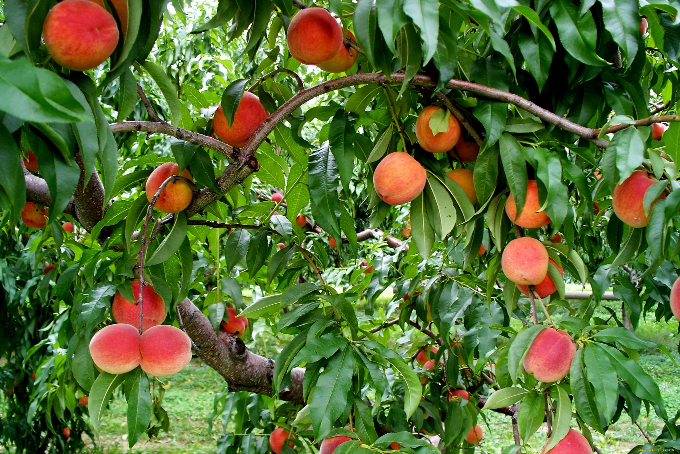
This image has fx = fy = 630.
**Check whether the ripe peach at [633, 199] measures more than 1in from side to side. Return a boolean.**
true

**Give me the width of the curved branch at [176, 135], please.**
around 0.5in

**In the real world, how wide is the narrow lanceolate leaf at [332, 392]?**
around 1.8in

